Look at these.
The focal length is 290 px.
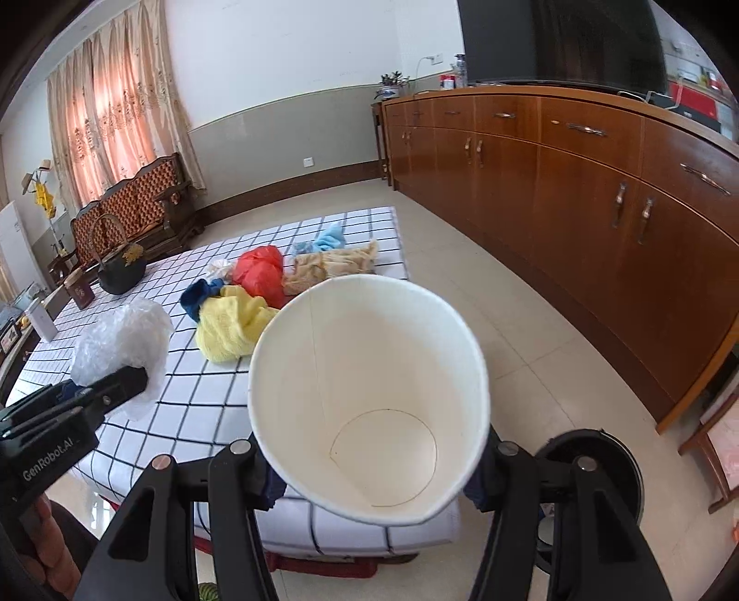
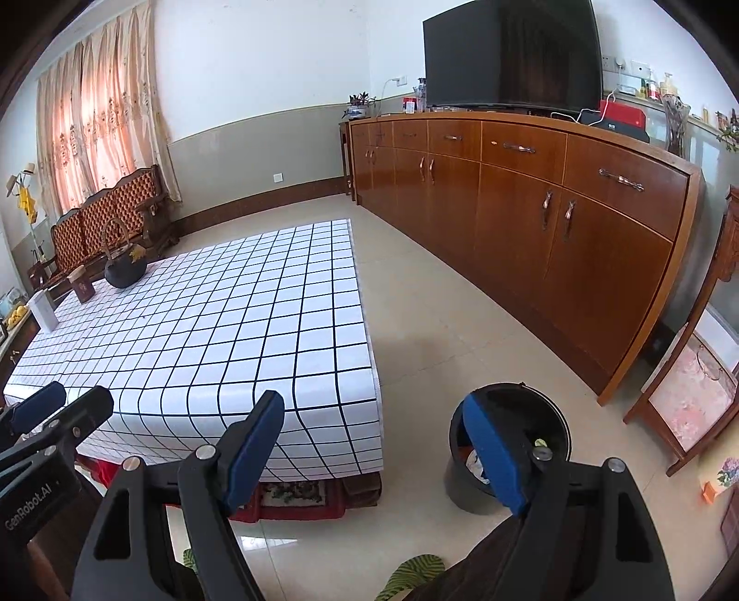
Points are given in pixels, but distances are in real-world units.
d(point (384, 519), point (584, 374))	30.3 inches
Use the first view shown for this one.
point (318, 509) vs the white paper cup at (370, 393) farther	point (318, 509)
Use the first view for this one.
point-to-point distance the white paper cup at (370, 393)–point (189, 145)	113.1 inches
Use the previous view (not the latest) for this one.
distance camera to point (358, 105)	80.6 inches
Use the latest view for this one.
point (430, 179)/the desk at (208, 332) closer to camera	the desk at (208, 332)
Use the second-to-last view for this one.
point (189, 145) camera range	71.4 inches
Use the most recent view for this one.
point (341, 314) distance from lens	14.8 inches
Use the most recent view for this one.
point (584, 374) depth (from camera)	29.3 inches
